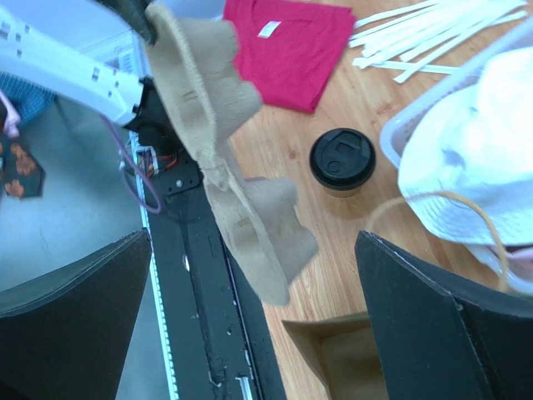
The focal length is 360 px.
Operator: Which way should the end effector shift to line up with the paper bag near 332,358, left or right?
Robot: right
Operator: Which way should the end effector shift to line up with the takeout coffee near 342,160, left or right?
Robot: right
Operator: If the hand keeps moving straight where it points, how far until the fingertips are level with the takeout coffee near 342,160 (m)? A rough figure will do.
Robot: 0.26 m
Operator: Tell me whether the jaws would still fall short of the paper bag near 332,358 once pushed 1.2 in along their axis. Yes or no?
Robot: yes
